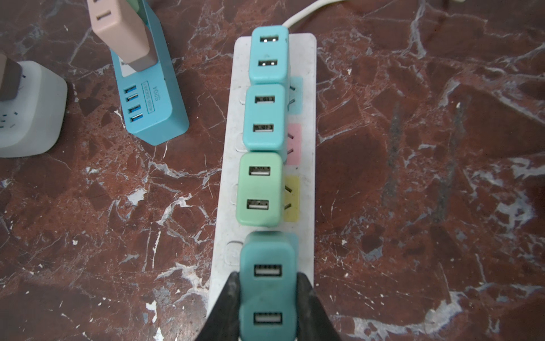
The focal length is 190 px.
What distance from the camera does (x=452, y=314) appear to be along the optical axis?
0.149 metres

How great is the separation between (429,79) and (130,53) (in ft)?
0.928

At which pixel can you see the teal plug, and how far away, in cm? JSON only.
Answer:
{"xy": [267, 253], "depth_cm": 8.7}

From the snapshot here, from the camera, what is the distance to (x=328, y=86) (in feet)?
0.653

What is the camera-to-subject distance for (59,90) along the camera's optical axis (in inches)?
9.03

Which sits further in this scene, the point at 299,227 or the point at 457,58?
the point at 457,58

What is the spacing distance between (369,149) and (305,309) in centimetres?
15.4

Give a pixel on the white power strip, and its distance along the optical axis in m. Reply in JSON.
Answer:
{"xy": [306, 141], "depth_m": 0.159}

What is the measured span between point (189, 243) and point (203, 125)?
114 millimetres

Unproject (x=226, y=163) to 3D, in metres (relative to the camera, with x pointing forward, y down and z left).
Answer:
(0.165, -0.006, 0.033)

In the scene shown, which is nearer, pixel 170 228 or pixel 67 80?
pixel 170 228

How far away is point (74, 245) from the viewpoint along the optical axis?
7.92 inches

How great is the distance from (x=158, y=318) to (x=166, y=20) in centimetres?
31.4

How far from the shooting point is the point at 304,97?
167 mm

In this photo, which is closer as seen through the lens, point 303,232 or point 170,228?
point 303,232

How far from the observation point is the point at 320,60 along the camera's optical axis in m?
0.206

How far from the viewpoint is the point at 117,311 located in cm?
18.2

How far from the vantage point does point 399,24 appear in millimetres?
203

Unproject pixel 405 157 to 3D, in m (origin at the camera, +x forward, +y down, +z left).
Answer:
(0.176, -0.012, -0.129)
